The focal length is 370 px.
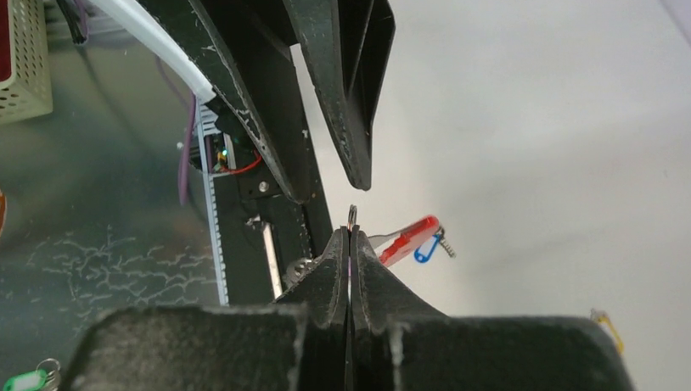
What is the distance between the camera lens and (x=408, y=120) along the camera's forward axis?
0.577m

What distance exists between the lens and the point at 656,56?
632 millimetres

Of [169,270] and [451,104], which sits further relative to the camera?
[451,104]

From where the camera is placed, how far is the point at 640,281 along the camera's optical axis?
500 millimetres

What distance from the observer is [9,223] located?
0.503 m

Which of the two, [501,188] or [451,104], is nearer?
[501,188]

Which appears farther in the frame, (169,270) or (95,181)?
(95,181)

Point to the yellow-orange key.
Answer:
(606, 322)

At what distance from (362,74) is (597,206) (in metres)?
0.535

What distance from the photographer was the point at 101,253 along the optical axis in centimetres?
49.2

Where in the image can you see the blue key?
[426,249]

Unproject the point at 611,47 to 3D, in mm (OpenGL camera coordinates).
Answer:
(476, 264, -636)

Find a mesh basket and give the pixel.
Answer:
(20, 58)

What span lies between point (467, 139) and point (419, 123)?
3.08 inches

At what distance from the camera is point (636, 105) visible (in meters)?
0.597

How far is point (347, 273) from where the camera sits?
0.317ft

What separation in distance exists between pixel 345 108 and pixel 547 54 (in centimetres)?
64.7

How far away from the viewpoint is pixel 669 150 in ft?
1.870

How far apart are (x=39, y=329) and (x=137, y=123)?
30.1 centimetres

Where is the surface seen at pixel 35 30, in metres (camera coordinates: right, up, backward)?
(-0.483, 0.257, -0.575)
